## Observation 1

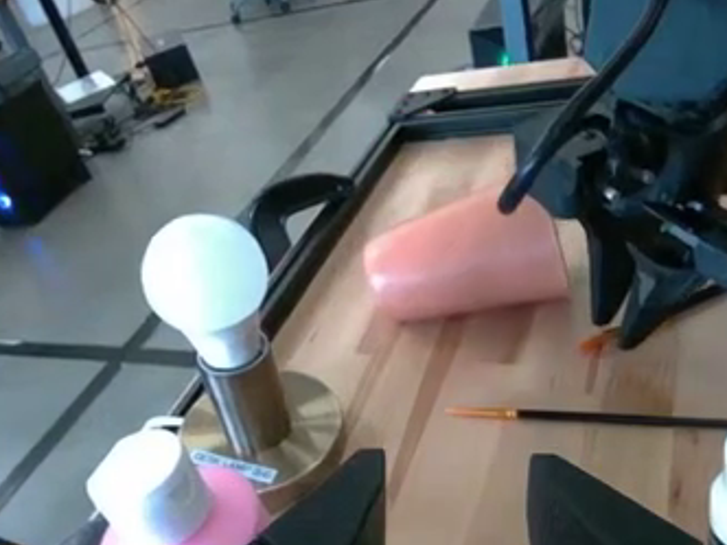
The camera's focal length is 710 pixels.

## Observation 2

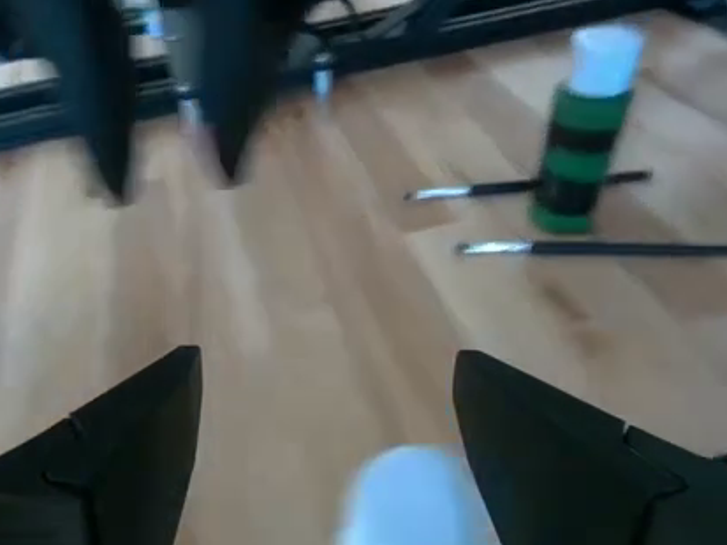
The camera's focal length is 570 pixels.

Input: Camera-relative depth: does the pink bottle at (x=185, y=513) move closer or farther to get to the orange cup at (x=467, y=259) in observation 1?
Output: farther
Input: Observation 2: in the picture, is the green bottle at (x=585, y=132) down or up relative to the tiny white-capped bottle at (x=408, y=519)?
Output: up
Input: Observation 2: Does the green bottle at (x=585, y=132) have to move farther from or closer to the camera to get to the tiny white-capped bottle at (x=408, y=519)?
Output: closer
